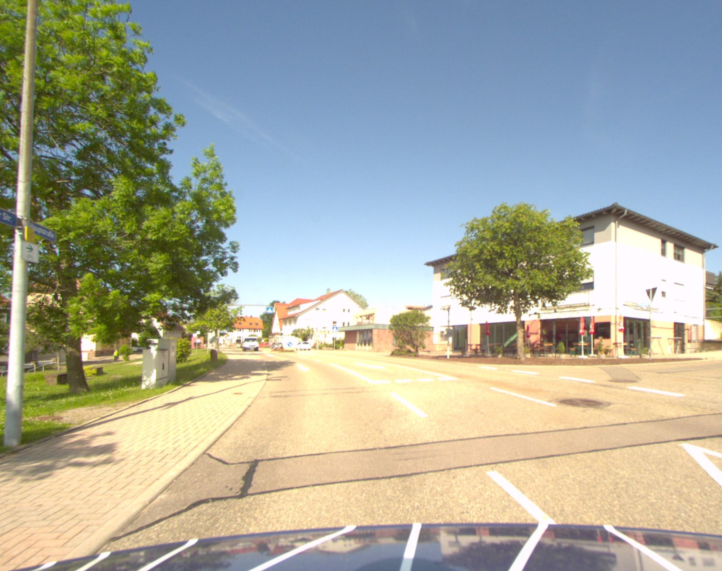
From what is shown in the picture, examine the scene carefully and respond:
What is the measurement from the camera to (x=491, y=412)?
7.56 meters

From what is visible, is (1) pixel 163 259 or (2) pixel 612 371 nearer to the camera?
(1) pixel 163 259

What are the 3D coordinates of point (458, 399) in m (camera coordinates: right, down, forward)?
(2.56, 2.95, 9.16)

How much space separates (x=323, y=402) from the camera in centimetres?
940

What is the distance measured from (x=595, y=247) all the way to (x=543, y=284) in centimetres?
869

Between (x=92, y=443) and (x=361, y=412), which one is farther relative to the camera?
(x=361, y=412)

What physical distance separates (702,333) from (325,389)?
3069 cm

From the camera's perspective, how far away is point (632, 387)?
9.99m

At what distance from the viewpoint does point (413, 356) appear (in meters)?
28.3

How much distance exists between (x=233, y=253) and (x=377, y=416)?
1108cm

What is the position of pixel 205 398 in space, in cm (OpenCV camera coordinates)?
(-400, 302, 1025)

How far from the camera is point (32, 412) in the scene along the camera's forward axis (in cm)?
1050

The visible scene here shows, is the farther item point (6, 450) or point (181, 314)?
point (181, 314)

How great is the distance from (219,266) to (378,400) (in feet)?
27.5

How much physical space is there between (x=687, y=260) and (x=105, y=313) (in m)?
33.9

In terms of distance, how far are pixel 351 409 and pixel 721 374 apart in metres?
14.1

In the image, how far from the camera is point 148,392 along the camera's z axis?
1079 cm

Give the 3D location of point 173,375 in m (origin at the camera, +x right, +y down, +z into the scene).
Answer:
(-5.90, 2.98, 12.78)

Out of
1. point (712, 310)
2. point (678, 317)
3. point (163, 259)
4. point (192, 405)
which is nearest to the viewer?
point (192, 405)

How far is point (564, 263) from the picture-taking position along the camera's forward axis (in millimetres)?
16875

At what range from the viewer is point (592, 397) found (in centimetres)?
873

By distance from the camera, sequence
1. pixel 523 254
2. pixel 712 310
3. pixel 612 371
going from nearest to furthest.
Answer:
1. pixel 612 371
2. pixel 523 254
3. pixel 712 310

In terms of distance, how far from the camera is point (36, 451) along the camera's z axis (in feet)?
18.5
